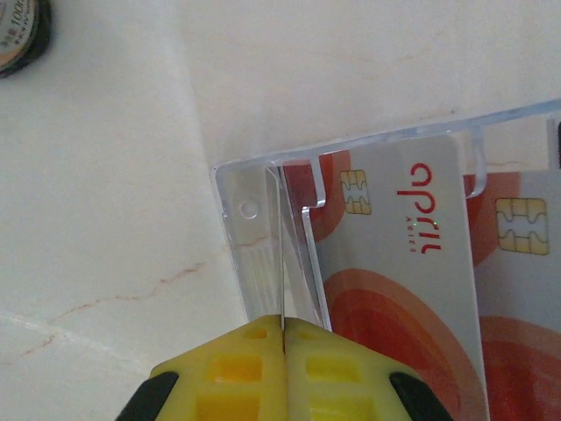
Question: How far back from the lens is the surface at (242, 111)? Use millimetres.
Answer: ~125 mm.

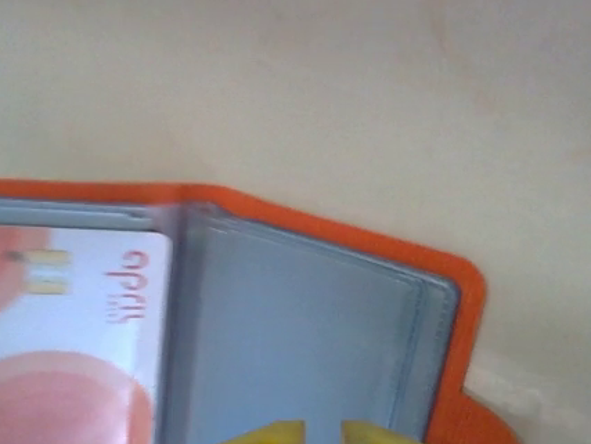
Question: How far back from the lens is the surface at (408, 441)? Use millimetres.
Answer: ~80 mm.

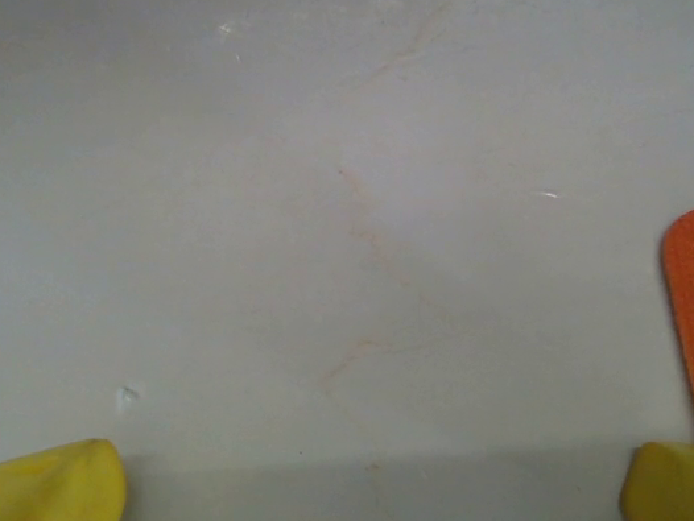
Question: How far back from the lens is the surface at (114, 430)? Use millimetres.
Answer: ~103 mm.

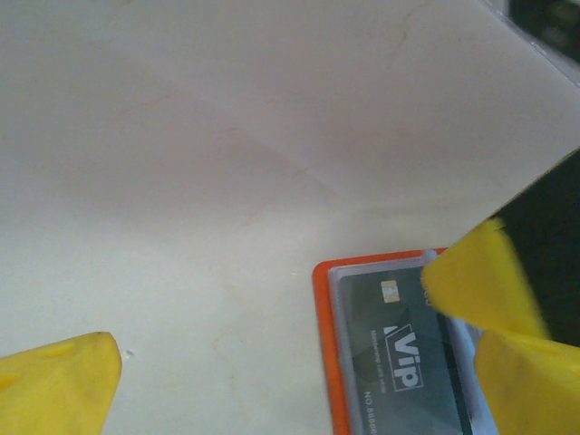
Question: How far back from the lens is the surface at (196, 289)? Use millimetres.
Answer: ~180 mm.

